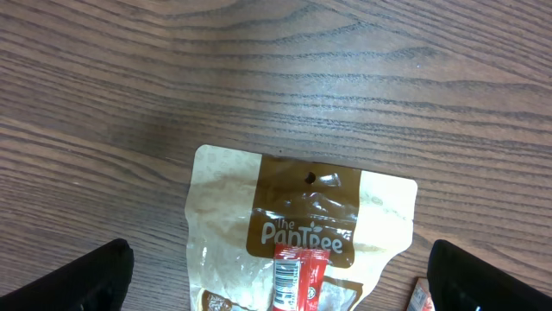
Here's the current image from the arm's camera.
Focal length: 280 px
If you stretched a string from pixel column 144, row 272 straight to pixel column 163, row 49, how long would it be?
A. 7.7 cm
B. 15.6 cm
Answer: B
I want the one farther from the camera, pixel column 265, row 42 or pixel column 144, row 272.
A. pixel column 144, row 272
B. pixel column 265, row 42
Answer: A
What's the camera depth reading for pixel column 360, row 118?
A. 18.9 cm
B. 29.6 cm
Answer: A
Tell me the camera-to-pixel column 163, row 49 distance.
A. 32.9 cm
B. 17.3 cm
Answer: B
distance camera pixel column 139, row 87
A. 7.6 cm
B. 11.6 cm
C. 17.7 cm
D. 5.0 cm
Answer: C
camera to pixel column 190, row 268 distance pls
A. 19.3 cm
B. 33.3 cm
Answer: A
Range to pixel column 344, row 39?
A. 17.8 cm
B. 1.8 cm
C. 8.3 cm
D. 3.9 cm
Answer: A
